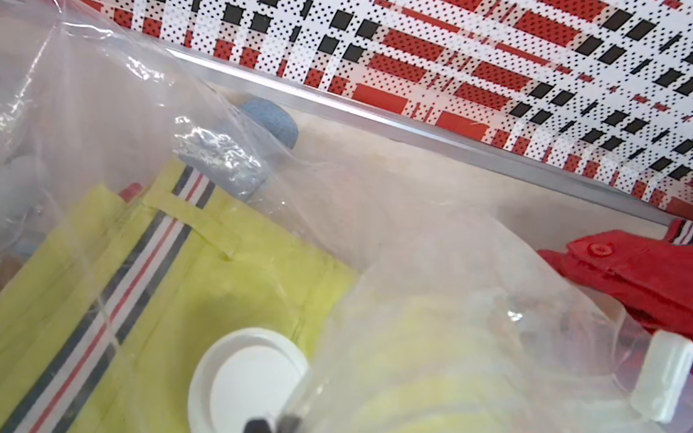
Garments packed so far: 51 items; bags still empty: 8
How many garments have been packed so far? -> 51 items
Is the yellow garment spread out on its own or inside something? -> It is inside a clear bag.
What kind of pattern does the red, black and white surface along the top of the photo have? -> Plaid or checked
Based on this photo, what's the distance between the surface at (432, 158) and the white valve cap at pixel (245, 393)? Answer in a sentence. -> The estimated distance from the white valve cap at pixel (245, 393) to the surface at (432, 158) is 15.5 in.
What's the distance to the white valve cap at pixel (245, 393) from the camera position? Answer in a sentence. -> The white valve cap at pixel (245, 393) appears at a camera distance of 8.1 in.
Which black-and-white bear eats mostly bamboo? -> Giant panda
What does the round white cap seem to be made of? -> Plastic
